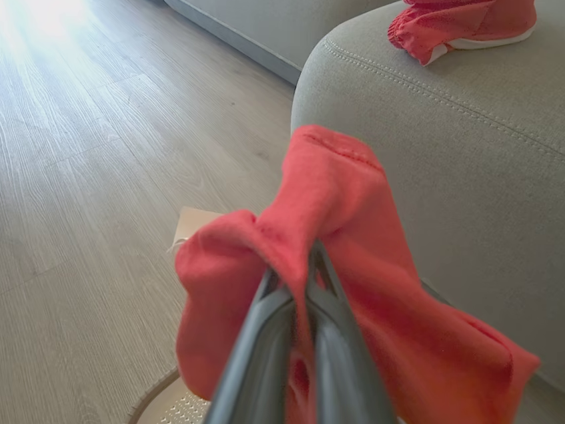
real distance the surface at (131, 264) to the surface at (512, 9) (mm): 663
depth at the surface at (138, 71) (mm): 1114
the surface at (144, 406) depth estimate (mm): 320
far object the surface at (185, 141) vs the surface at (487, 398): surface at (185, 141)
